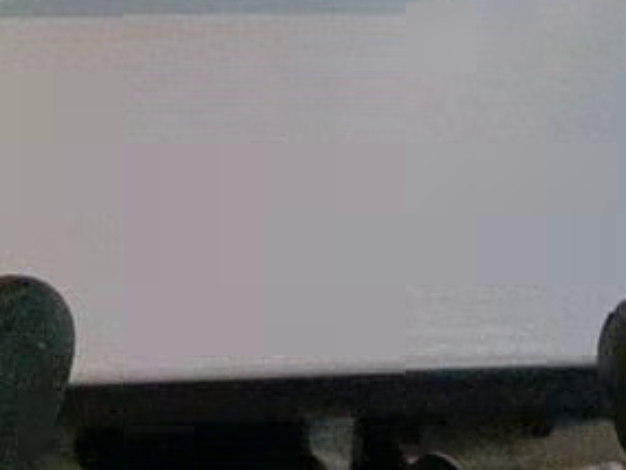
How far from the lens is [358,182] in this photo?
0.970 ft

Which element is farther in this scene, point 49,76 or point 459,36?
point 459,36

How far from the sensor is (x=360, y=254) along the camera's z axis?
0.851 feet

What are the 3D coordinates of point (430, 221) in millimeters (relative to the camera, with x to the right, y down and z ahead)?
(36, -4, 277)

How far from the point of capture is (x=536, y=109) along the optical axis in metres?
0.351

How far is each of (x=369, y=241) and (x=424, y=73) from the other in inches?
5.27

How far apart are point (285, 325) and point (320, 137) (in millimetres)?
109

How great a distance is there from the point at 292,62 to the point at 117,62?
73mm

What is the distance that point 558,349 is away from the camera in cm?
22.7

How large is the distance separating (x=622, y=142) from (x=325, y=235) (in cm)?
12.8

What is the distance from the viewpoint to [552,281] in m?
0.253

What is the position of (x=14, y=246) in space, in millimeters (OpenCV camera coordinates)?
(-85, 3, 254)

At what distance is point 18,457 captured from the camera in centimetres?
8.5

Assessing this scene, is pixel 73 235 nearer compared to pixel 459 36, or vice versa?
pixel 73 235

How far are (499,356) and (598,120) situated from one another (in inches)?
6.02

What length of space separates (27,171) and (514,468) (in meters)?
0.925

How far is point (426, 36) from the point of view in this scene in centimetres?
41.5

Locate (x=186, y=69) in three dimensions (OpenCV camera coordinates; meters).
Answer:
(-0.052, -0.068, 0.373)

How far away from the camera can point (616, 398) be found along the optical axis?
0.103m

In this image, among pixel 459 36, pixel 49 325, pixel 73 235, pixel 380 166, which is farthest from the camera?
pixel 459 36

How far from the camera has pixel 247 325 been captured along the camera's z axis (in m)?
0.229

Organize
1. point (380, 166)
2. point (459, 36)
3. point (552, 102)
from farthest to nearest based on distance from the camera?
point (459, 36) → point (552, 102) → point (380, 166)

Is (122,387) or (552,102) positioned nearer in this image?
(122,387)
